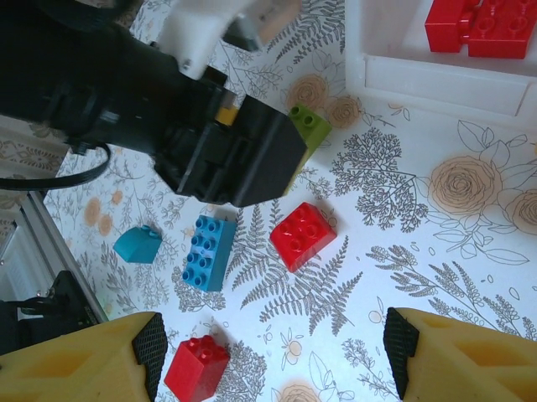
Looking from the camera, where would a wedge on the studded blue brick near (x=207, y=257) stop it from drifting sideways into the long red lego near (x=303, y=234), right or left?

right

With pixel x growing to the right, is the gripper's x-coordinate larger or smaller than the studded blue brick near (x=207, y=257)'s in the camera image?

larger

